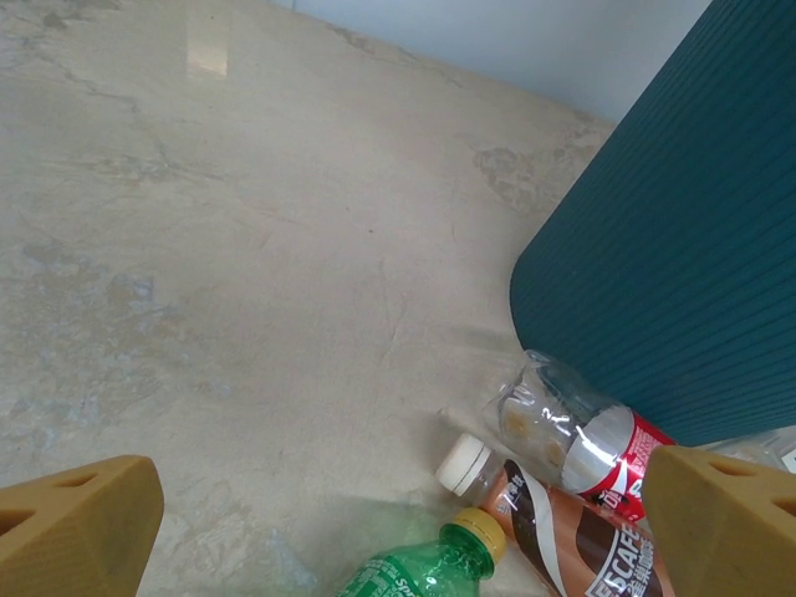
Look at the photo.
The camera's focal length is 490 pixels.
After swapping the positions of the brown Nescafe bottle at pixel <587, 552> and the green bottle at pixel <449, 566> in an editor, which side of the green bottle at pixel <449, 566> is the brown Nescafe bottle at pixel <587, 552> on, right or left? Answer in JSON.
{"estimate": "left"}
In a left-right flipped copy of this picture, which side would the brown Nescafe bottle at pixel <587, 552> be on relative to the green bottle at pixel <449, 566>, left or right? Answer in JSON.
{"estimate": "left"}
